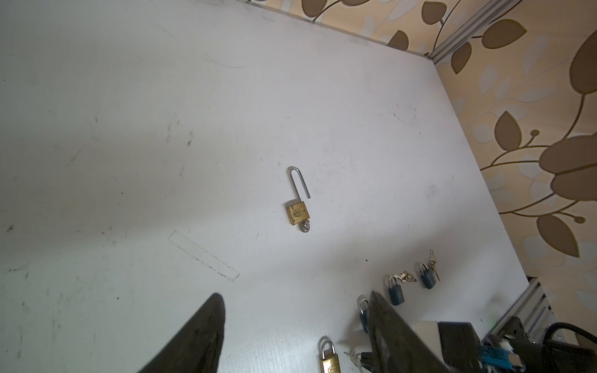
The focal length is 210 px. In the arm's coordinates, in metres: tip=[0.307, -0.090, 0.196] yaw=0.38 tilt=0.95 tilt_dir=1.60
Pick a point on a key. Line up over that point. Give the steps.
Key: at (305, 226)
Spot straight below the gripper: (227, 291)
Offset right in the image ≈ 0.100 m
Offset up in the image ≈ 0.082 m
Image right, in the arm's axes = (cos(yaw), sin(yaw)) = (cos(0.38), sin(0.38)) = (0.929, 0.371)
Image up, in the arm's axes = (-sin(yaw), cos(yaw)) = (-0.371, 0.929)
Move = offset right × image right + offset up × image up = 0.100 × (0.929, 0.371) + 0.082 × (-0.371, 0.929) = (0.062, 0.113) m
Target = tip + move = (0.307, -0.090) + (0.062, 0.113) = (0.369, 0.023) m
Length of the move = √(0.062² + 0.113²) = 0.129 m
Lined up before moving (within 0.02 m)? 0.129 ≥ 0.02, so no
